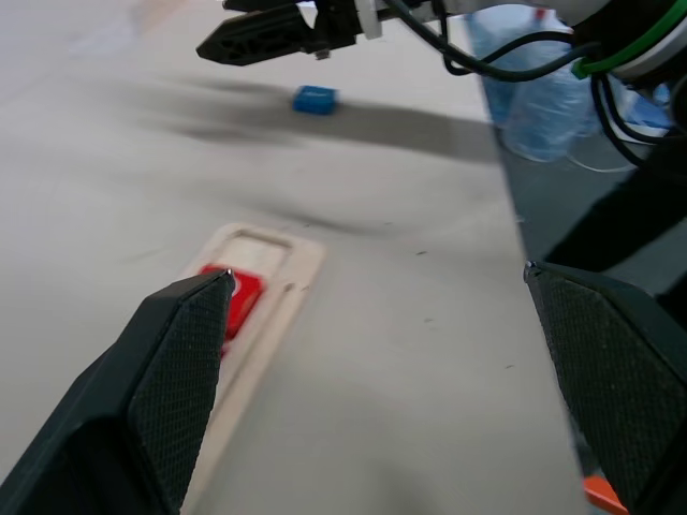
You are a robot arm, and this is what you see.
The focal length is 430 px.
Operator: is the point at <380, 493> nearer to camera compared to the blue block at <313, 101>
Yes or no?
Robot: yes
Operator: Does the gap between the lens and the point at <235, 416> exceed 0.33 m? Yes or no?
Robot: no
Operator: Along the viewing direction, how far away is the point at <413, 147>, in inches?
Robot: roughly 12.1 in
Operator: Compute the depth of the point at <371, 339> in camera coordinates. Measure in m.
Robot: roughly 0.185 m
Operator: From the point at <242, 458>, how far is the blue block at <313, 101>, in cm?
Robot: roughly 26.5 cm
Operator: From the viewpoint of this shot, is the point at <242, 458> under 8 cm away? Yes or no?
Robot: no
